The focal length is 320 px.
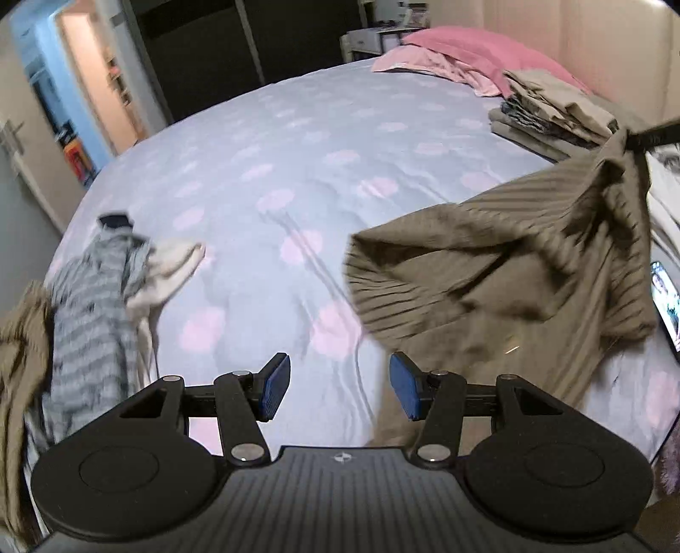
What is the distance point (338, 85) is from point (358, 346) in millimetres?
1050

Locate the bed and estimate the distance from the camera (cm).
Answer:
[296,141], 69.7 cm

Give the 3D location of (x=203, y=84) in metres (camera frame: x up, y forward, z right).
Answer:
(1.407, 1.778, -0.998)

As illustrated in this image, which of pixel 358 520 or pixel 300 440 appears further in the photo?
pixel 300 440

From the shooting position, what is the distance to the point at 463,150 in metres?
0.555

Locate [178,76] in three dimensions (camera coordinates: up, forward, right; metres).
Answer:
(1.441, 1.649, -1.152)

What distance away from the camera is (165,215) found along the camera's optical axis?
58.6 centimetres

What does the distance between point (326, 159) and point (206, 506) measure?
62.9cm

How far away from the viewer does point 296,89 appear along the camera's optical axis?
107.4 cm

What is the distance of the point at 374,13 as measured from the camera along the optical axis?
1.833 meters

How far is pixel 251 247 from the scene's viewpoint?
451 millimetres

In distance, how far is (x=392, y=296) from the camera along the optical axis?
296mm

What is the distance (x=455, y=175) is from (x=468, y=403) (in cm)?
49.1

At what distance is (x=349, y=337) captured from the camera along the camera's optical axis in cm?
32.8

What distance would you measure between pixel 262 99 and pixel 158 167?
505 mm

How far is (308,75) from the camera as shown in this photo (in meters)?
1.241

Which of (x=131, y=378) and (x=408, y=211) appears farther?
(x=408, y=211)

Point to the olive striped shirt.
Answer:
(488,263)

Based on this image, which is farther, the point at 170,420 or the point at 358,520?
the point at 170,420
